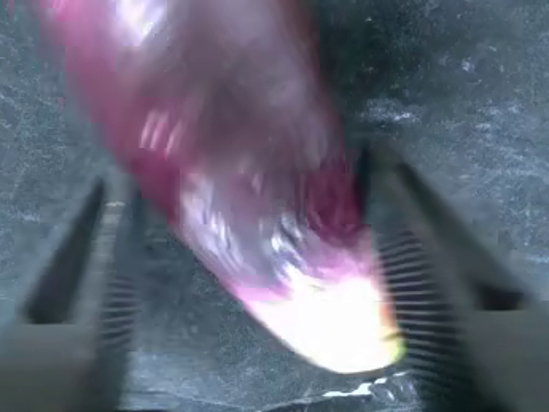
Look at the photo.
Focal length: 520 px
Looking at this photo, what's the depth of the surface at column 272, row 32? Measure in inches. Round it.
4 inches.
Report the depth value at the surface at column 147, row 169. Measure in inches. Round it.
4 inches.
Checking: how far is the surface at column 217, row 151 from my camera right now? Measure in inches. Round it.
4 inches.
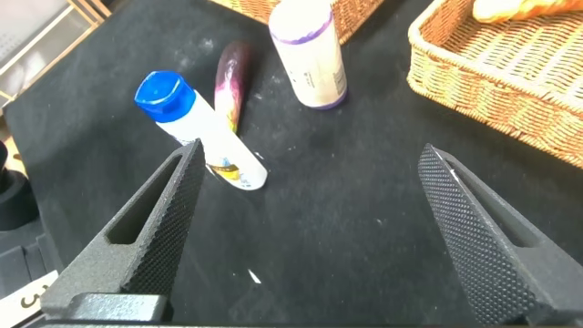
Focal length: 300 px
Looking at this photo, what's the depth of the surface at column 123, row 226? Measure in inches. Round it.
3 inches.
Report the depth value at the bottle located at column 197, row 128. Measure in inches. Round it.
10 inches.
Checking: how far is the surface at column 472, row 210 from my camera right now? Measure in inches. Round it.
3 inches.
